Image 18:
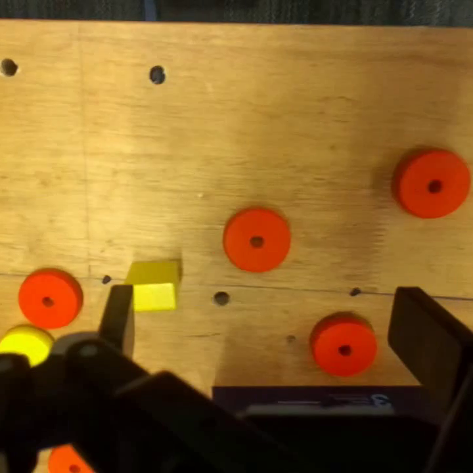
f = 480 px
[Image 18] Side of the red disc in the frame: left.
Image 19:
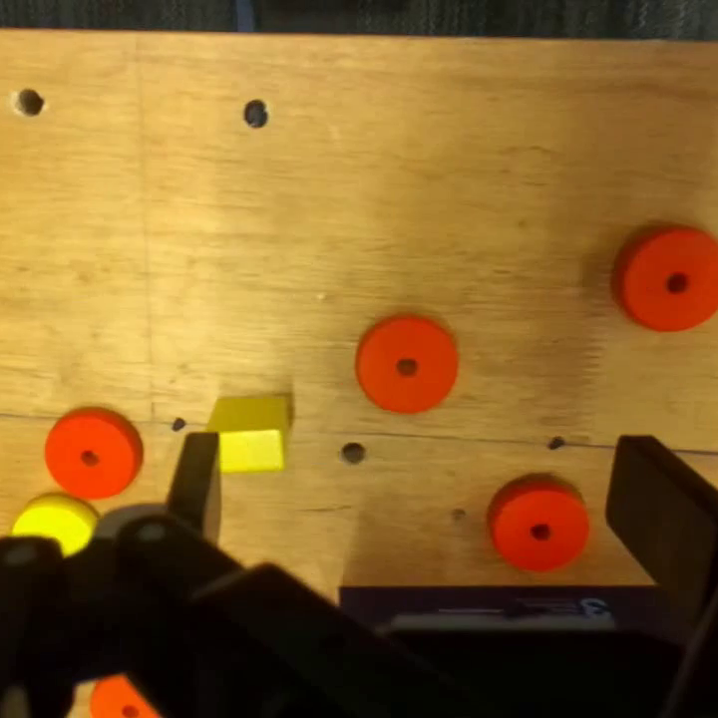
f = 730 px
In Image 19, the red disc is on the left.
